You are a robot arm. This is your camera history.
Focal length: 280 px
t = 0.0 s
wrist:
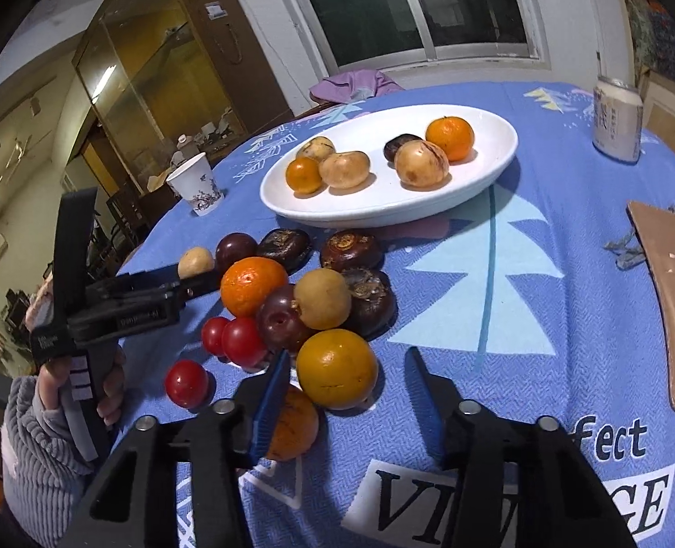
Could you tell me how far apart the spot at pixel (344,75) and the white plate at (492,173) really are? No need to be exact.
Approx. 113 centimeters
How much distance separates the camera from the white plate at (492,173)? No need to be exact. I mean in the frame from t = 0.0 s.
Approx. 15 centimeters
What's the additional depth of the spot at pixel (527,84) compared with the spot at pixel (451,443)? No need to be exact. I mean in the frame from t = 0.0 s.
Approx. 31 centimeters
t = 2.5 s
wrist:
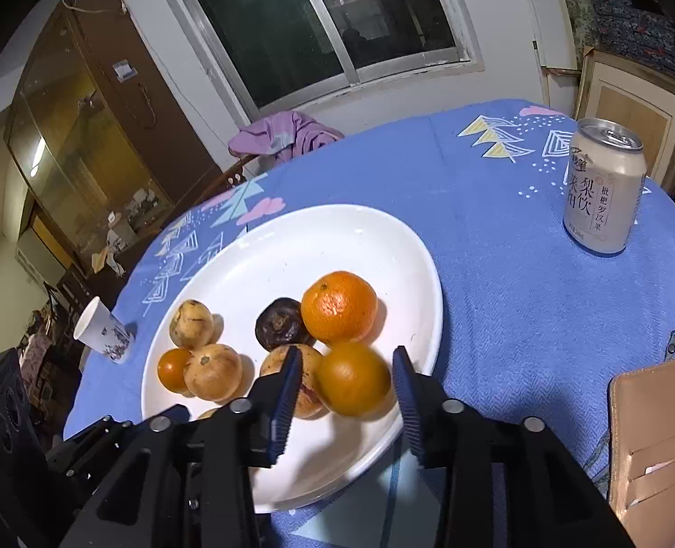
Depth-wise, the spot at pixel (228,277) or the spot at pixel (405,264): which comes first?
The spot at pixel (405,264)
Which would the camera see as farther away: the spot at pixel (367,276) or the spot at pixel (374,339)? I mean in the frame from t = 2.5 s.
The spot at pixel (367,276)
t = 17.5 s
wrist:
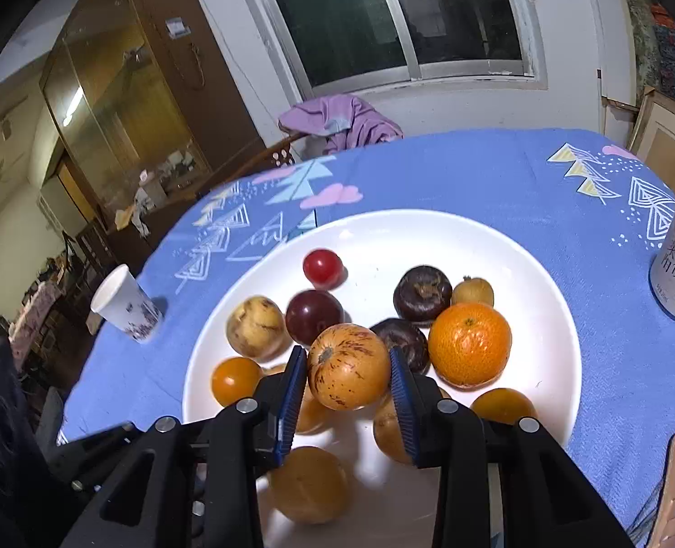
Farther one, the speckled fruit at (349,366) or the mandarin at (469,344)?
The mandarin
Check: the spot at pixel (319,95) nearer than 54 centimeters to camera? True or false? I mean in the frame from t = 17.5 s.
False
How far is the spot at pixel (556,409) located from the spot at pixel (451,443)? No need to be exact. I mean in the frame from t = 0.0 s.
Approx. 7 centimeters
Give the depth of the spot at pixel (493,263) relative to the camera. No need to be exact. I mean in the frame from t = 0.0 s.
Approx. 15 centimeters
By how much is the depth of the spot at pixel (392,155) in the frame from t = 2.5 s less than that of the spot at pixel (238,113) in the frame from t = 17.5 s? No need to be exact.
78 centimeters
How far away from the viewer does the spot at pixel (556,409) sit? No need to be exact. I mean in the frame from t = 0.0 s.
Approx. 8 centimeters
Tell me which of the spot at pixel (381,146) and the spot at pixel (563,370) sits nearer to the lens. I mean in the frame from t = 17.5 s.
The spot at pixel (563,370)
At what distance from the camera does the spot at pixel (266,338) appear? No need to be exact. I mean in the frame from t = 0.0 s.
Approx. 14 centimeters
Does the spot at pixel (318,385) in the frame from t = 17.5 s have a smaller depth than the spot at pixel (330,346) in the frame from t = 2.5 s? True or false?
True
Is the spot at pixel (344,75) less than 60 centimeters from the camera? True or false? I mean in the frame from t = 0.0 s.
False
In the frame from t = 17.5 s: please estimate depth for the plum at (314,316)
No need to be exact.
Approx. 17 centimeters
